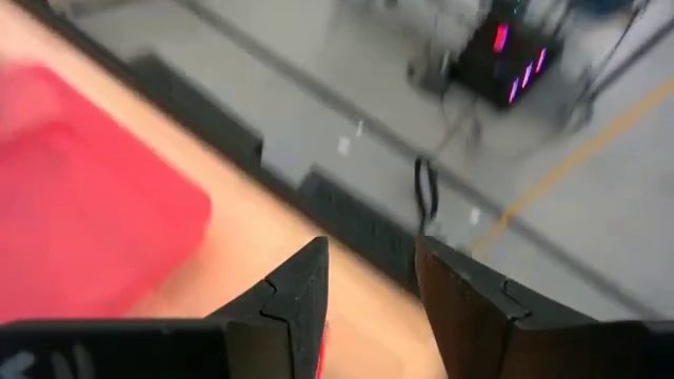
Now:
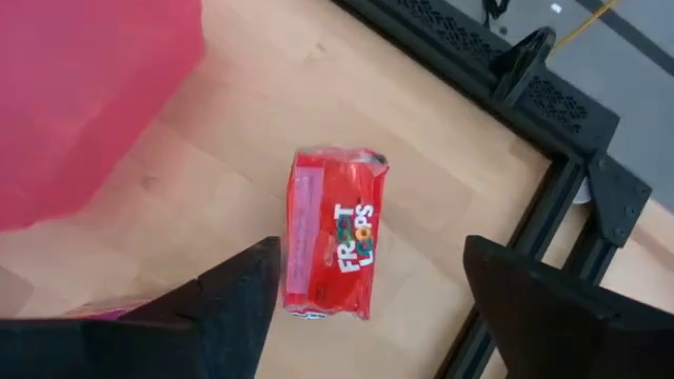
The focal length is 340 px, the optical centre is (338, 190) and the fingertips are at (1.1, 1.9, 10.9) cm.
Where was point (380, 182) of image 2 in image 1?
[325, 341]
